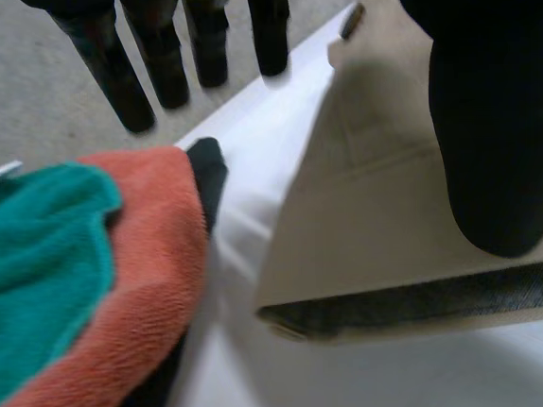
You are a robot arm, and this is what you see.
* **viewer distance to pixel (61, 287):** 197 millimeters.
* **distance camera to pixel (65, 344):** 148 millimeters.
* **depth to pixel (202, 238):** 205 millimeters.
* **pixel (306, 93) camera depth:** 375 millimeters.
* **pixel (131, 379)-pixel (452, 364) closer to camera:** Pixel (452, 364).
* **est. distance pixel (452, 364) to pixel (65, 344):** 140 millimeters.
